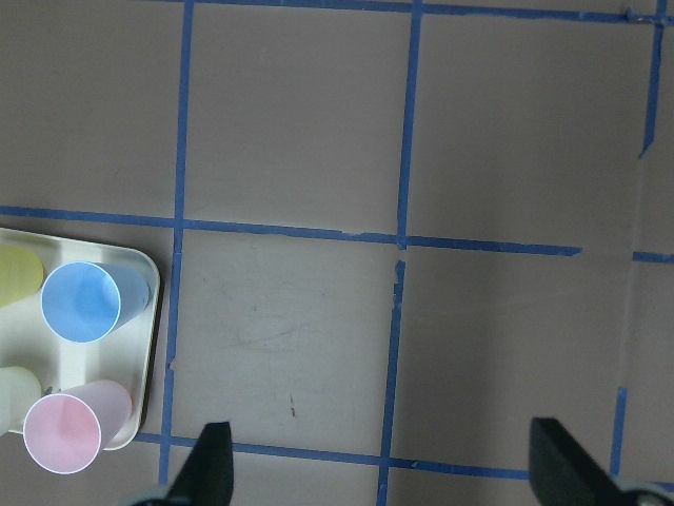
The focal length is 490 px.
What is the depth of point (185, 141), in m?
0.518
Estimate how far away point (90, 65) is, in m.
0.519
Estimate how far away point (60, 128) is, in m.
0.525
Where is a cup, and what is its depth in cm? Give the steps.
Position in the image: (71, 424)
Endpoints: (47, 395), (104, 446)
Size in the image = √((104 - 47)² + (446 - 395)²) = 76 px
Physical size ≈ 7.2 cm
Distance from the camera = focal length × physical size / size in the image = 490 × 7.2 / 76 = 46.4 cm
